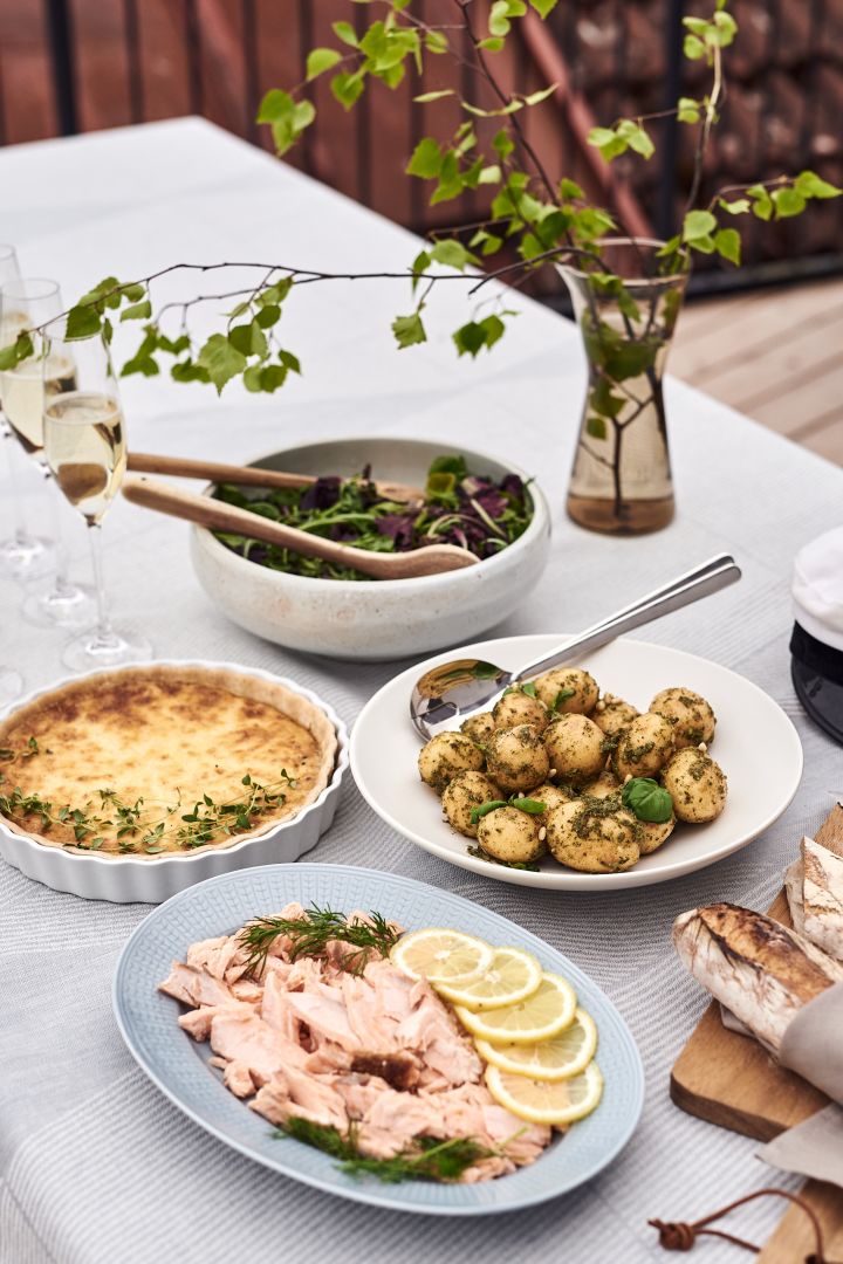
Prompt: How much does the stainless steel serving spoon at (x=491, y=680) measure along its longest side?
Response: ~0.25 metres

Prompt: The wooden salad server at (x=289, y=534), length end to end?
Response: ~0.26 metres

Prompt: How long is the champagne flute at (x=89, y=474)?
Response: ~0.25 metres

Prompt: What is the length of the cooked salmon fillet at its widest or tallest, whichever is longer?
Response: ~0.23 metres

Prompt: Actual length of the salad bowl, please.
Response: ~0.25 metres

